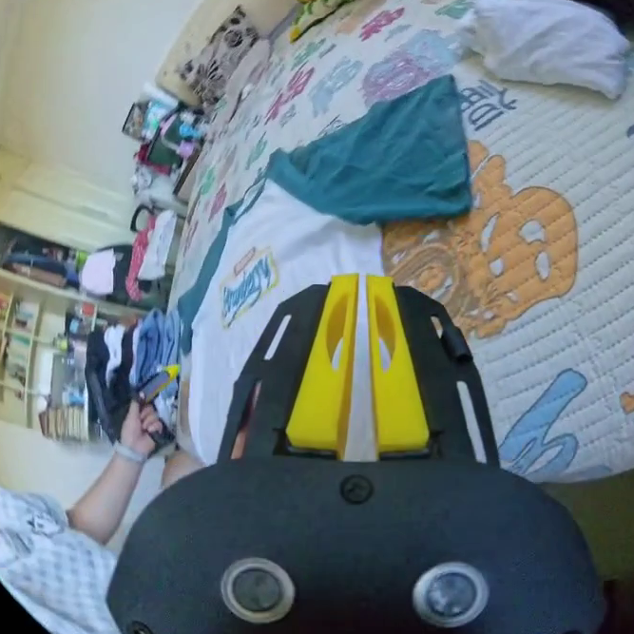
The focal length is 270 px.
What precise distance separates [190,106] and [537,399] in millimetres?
2114

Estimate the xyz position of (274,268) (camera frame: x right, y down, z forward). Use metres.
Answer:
(-0.057, -0.063, 0.348)

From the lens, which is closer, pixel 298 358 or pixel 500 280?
pixel 298 358

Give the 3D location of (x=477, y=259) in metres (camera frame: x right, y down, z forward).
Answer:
(0.107, -0.036, 0.155)

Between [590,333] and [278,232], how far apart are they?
0.351 m

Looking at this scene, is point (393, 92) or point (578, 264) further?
point (393, 92)

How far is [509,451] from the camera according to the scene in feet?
0.400

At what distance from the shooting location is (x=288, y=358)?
0.083 metres

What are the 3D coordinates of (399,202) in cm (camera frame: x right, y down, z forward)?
(6.8, -9.5, 20.2)

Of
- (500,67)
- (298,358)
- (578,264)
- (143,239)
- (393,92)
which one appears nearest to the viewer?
(298,358)

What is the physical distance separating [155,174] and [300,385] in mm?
2252

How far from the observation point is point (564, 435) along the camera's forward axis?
0.329 feet

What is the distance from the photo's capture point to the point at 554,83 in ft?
0.325

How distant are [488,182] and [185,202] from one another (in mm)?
2109

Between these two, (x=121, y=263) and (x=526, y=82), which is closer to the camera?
(x=526, y=82)

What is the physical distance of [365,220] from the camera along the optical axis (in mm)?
222

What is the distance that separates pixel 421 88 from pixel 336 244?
0.633ft

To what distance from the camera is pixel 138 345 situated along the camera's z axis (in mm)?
640

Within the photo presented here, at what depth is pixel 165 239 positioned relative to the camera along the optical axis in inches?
54.28

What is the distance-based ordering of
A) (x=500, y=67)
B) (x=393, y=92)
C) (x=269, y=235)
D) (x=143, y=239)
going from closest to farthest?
(x=500, y=67) → (x=393, y=92) → (x=269, y=235) → (x=143, y=239)

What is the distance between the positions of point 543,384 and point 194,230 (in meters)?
0.967

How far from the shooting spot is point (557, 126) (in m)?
0.109

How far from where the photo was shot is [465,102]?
168 mm
